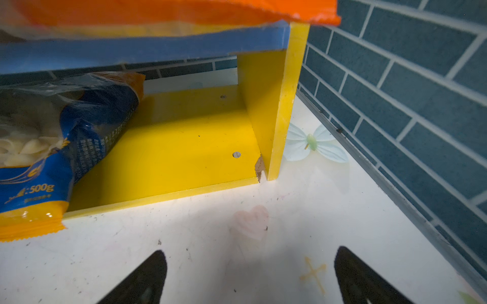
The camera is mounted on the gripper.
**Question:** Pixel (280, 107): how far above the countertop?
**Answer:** It's 9.5 centimetres up.

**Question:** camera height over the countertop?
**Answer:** It's 17.1 centimetres up.

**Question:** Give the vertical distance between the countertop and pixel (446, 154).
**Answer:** Its height is 3.2 centimetres.

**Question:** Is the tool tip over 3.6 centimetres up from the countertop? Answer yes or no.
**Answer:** Yes

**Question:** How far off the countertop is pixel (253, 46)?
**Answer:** It's 13.6 centimetres up.

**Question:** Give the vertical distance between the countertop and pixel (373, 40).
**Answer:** It's 9.6 centimetres up.

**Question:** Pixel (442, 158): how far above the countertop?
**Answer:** It's 2.7 centimetres up.

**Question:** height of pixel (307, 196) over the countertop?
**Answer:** Its height is 0.0 centimetres.

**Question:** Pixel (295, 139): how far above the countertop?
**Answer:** It's 0.0 centimetres up.

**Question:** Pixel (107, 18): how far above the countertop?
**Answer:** It's 15.4 centimetres up.

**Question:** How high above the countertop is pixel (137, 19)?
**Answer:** Its height is 15.3 centimetres.

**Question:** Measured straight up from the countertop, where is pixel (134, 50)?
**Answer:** Its height is 13.7 centimetres.

